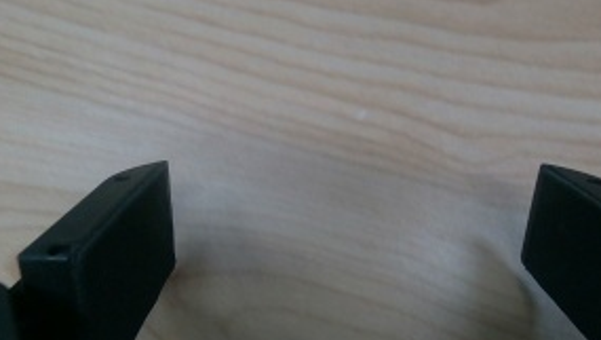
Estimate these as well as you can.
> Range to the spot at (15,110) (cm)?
12.6 cm
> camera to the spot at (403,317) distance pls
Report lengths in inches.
4.0 in
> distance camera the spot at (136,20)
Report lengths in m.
0.143 m
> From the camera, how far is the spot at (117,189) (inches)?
3.1 in
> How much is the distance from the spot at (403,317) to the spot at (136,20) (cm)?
11.7 cm
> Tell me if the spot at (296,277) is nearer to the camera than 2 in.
nope
